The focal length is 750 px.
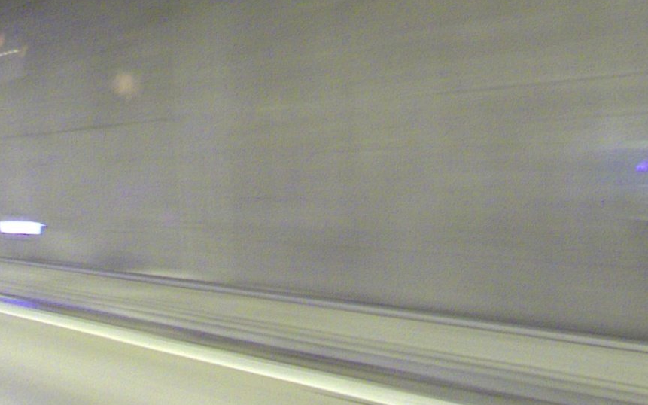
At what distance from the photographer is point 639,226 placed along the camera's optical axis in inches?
221

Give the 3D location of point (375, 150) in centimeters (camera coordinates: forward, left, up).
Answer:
(727, -50, 49)

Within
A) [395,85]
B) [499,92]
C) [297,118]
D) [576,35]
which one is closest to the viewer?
[576,35]

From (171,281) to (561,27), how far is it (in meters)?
5.81

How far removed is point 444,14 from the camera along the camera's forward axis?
6.63m

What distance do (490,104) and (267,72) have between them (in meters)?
2.73

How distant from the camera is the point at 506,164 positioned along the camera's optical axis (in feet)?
20.7

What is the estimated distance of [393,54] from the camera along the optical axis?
23.0ft

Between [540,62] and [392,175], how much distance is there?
1.76 m

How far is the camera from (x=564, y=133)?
598 centimetres

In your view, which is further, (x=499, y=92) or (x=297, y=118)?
(x=297, y=118)

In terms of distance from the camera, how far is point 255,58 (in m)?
8.28

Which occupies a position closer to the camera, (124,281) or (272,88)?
(272,88)

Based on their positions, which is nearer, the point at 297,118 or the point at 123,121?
the point at 297,118

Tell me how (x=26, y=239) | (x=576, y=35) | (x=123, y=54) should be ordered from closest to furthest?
(x=576, y=35) < (x=123, y=54) < (x=26, y=239)

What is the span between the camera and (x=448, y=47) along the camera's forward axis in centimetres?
661

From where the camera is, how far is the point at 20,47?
12.1 meters

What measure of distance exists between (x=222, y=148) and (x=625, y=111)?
471cm

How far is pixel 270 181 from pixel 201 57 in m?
1.80

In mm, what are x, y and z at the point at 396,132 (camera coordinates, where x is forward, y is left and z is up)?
(7057, -686, 650)

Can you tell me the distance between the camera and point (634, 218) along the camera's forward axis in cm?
565

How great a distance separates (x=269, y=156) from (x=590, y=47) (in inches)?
146

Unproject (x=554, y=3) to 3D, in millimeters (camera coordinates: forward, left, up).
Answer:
(5895, -1836, 1543)
